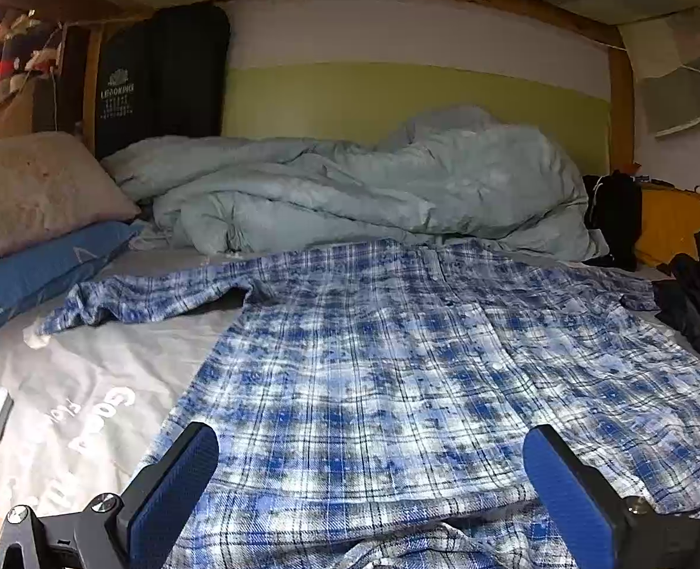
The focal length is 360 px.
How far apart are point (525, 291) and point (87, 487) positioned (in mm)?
651

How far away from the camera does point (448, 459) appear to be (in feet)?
0.765

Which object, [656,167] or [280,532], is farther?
[656,167]

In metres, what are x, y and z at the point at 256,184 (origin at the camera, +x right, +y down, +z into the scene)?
(-0.219, -0.238, 0.809)

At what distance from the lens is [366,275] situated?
66.7 centimetres

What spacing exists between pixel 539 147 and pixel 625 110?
2.619 feet

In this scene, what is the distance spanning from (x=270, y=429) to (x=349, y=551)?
13.3 cm

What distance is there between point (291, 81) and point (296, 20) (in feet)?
0.817

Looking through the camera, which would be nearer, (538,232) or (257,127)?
(538,232)

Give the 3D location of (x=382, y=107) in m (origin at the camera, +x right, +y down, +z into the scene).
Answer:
(0.101, -0.604, 1.121)

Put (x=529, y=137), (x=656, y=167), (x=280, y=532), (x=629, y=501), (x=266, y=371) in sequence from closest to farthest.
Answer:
1. (x=629, y=501)
2. (x=280, y=532)
3. (x=266, y=371)
4. (x=529, y=137)
5. (x=656, y=167)

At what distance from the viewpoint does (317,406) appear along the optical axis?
29.9 cm

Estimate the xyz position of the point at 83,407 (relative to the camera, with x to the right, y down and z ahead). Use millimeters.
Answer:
(-266, 112, 271)

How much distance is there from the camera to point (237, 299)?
545mm

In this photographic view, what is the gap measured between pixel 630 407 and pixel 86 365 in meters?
0.590

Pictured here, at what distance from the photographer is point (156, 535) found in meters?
0.059

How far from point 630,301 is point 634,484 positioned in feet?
1.525

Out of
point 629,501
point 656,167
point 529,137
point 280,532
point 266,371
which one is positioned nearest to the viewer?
point 629,501

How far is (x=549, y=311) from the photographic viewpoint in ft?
1.543

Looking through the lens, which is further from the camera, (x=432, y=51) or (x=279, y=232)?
(x=432, y=51)

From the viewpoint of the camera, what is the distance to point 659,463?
0.173 m

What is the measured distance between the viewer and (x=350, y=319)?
472 millimetres

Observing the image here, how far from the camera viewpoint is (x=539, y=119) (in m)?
1.115
